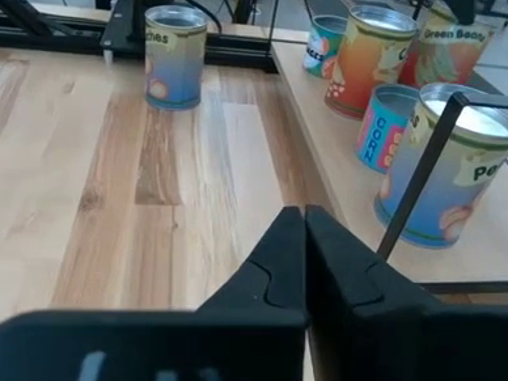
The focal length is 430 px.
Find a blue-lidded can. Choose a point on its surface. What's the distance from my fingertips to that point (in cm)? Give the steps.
Where the fingertips would meet: pixel (296, 228), depth ≈ 10.9 cm
Blue-lidded can: pixel (394, 98), depth ≈ 37.9 cm
Forward = object depth - fingertip depth = 37.9 - 10.9 = 27.0 cm
Right of the fingertips ≈ 11.4 cm
Down from the fingertips ≈ -6.9 cm
Distance = sqrt(forward^2 + right^2 + down^2) = sqrt(27.0^2 + 11.4^2 + (-6.9)^2) = 30.1 cm
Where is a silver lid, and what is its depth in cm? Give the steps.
Position in the image: (379, 16)
Opposite edges: (353, 8), (415, 28)
Size in the image = sqrt((415 - 353)^2 + (28 - 8)^2) = 65 px
Real size ≈ 6.3 cm
Depth = focal length * real size / size in the image = 430 * 6.3 / 65 = 41.7 cm
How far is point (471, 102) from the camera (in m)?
0.19
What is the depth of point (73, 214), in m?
0.34
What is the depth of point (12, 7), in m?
0.53
